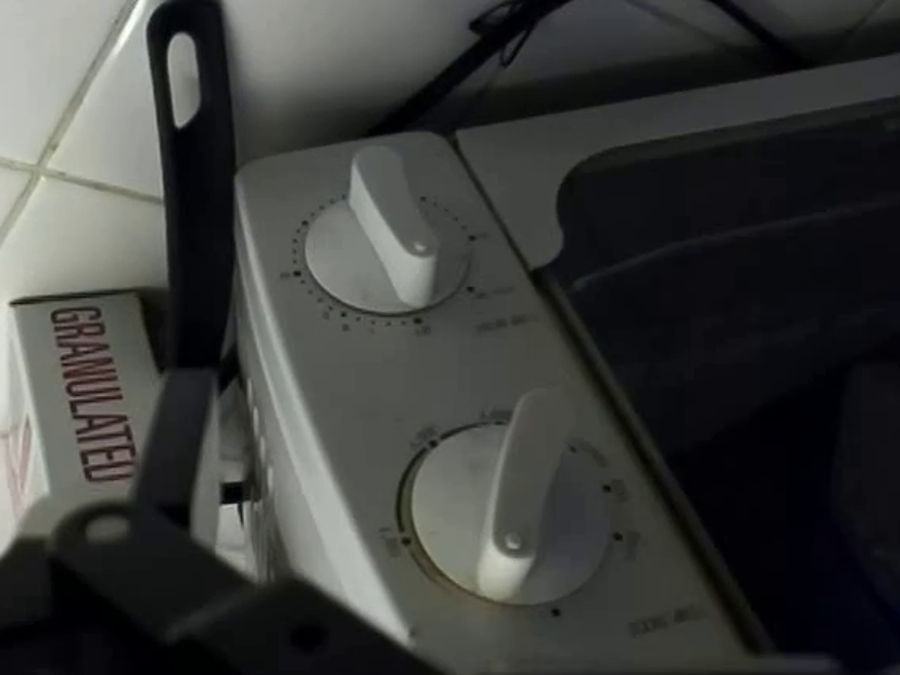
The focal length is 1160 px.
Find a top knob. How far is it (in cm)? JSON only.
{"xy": [385, 259], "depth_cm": 28.2}
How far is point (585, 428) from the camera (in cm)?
25.7
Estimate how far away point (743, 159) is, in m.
0.338
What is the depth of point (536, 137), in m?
0.326
